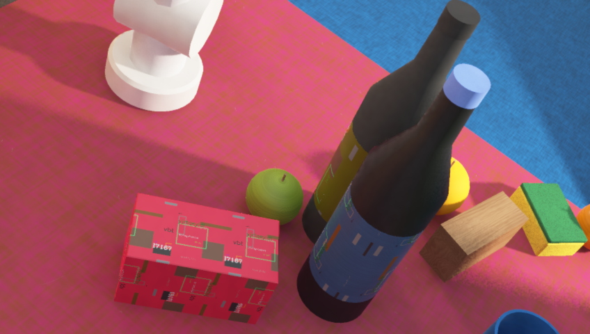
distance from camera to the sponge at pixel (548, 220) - 35.4 inches
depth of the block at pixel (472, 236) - 32.0 inches
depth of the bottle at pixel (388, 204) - 24.5 inches
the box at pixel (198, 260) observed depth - 26.0 inches
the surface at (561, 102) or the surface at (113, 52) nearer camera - the surface at (113, 52)
